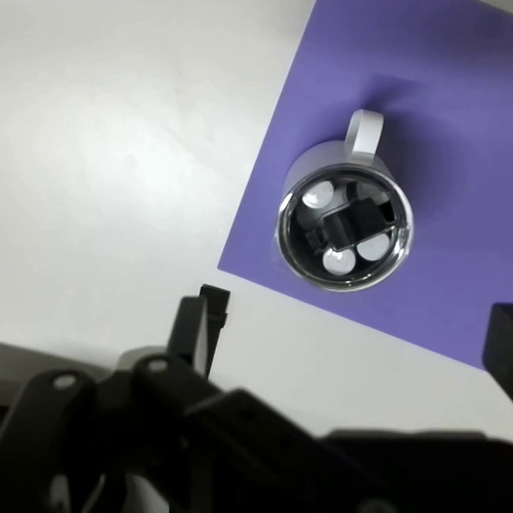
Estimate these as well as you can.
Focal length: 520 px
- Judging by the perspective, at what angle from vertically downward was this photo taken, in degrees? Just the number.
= 22
